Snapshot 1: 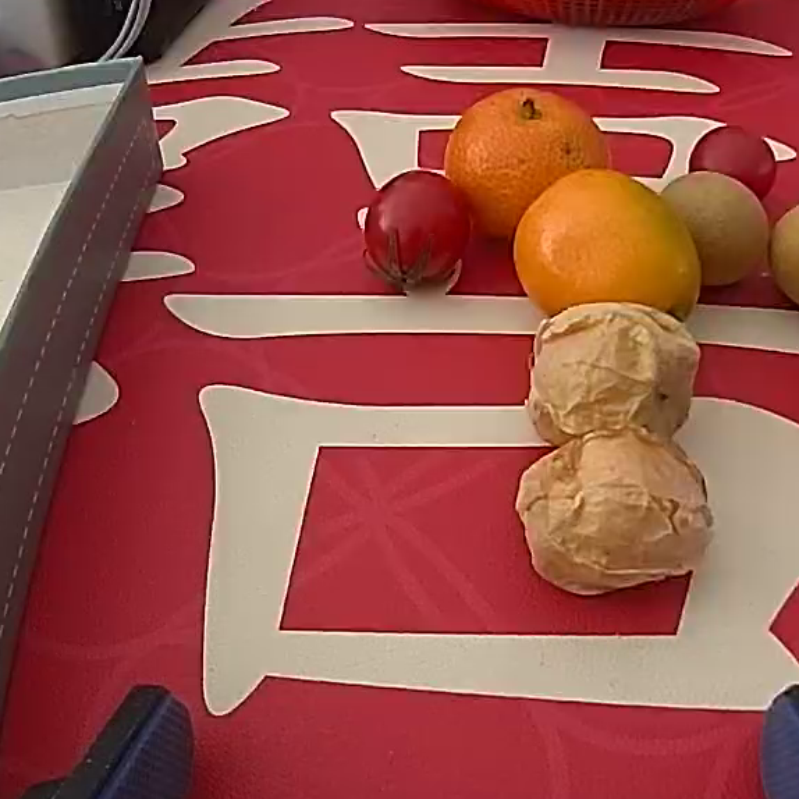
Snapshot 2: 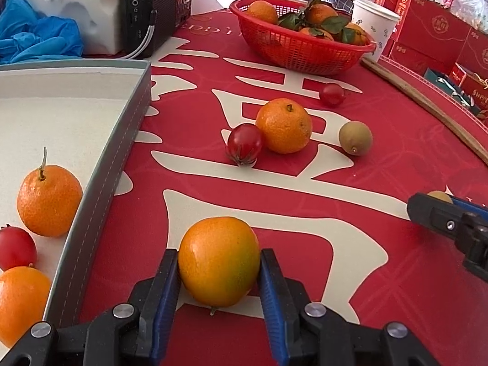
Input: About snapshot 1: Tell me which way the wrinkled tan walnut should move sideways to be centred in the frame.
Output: left
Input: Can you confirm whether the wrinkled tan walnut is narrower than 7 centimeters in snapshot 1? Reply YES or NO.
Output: YES
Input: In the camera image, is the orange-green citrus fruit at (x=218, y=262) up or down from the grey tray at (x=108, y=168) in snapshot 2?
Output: down
